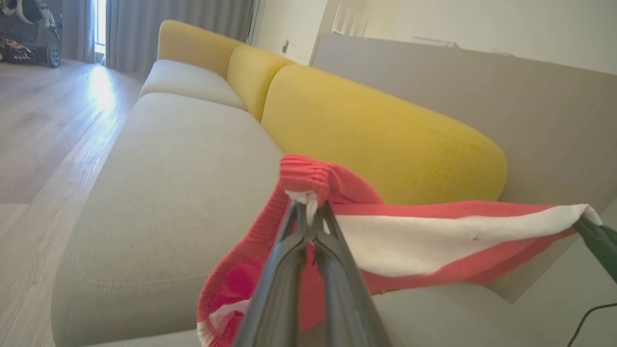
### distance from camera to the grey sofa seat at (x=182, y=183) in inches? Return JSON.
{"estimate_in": 20.7}

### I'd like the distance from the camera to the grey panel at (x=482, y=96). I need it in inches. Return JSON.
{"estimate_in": 26.7}

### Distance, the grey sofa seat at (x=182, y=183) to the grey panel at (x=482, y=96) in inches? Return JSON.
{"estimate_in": 33.4}

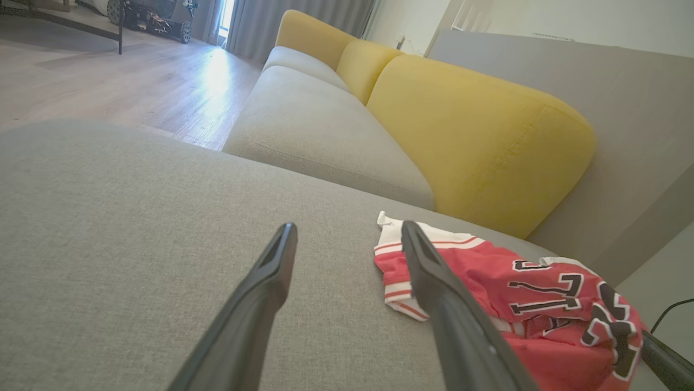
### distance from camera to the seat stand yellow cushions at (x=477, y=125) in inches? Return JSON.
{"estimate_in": 28.4}

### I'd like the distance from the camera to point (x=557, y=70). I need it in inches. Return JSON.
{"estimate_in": 34.4}

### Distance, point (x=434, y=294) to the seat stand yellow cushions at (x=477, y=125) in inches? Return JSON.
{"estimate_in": 30.3}

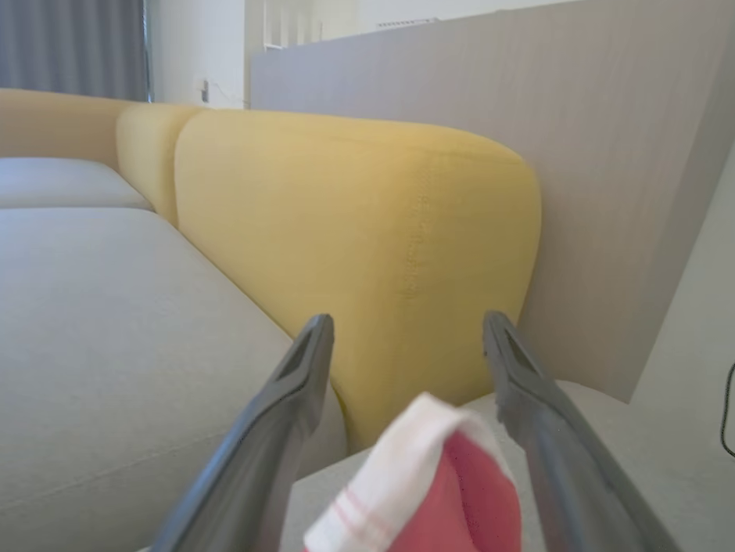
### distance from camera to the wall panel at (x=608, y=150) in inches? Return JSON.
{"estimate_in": 20.7}

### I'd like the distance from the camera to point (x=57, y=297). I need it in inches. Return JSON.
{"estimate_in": 23.9}

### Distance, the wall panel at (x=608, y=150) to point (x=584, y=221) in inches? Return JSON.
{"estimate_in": 4.2}

